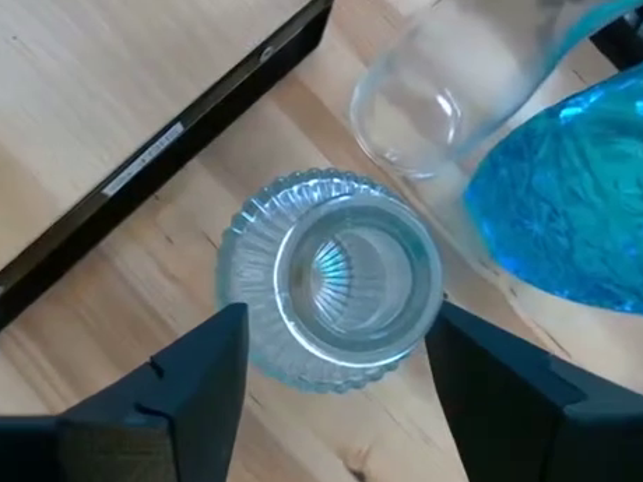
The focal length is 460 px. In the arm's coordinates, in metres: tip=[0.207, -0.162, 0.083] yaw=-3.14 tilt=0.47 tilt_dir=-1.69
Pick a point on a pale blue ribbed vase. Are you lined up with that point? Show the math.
Pale blue ribbed vase: at (330, 277)
Where the gripper would land: (339, 320)
Offset right in the image ≈ -0.003 m
Offset up in the image ≈ 0.011 m
Image right, in the arm's axes = (cos(yaw), sin(yaw)) = (cos(-3.14), sin(-3.14)) = (-1.000, -0.002)
Image up, in the arm's axes = (-sin(yaw), cos(yaw)) = (0.002, -1.000)
Move = offset right × image right + offset up × image up = -0.003 × (-1.000, -0.002) + 0.011 × (0.002, -1.000) = (0.003, -0.011) m
New position = tip + move = (0.207, -0.162) + (0.003, -0.011) = (0.210, -0.173) m
Distance to move = √(0.003² + (-0.011)²) = 0.011 m
Lined up (within 0.02 m)? 0.011 < 0.02, so yes
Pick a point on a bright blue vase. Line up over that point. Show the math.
Bright blue vase: at (601, 201)
Where the gripper would land: (339, 320)
Offset right in the image ≈ 0.076 m
Offset up in the image ≈ 0.033 m
Image right, in the arm's axes = (cos(yaw), sin(yaw)) = (cos(-3.14), sin(-3.14)) = (-1.000, -0.002)
Image up, in the arm's axes = (-sin(yaw), cos(yaw)) = (0.002, -1.000)
Move = offset right × image right + offset up × image up = 0.076 × (-1.000, -0.002) + 0.033 × (0.002, -1.000) = (-0.076, -0.033) m
New position = tip + move = (0.207, -0.162) + (-0.076, -0.033) = (0.131, -0.195) m
Distance to move = √((-0.076)² + (-0.033)²) = 0.083 m
Lined up already (within 0.02 m)? 0.083 ≥ 0.02, so no
